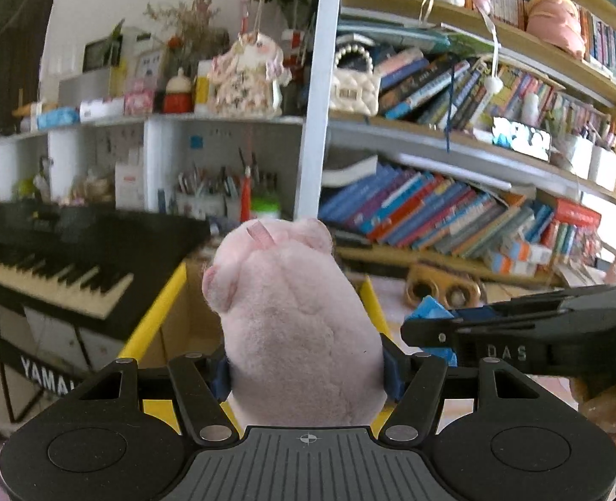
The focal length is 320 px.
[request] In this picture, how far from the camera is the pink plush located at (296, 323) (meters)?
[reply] 0.104
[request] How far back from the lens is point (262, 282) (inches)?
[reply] 4.3
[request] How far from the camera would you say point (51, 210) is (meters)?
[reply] 0.672
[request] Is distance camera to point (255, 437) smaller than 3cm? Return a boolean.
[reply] False
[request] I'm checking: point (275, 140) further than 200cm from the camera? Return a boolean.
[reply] False
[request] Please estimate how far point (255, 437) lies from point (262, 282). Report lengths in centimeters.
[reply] 5.9
